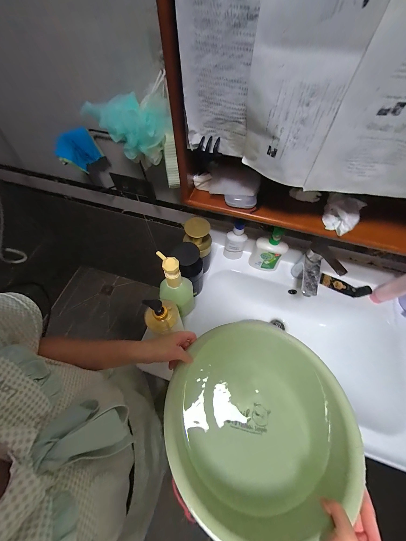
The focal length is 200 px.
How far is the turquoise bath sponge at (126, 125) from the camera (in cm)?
41.8
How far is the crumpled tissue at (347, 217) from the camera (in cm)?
41.3
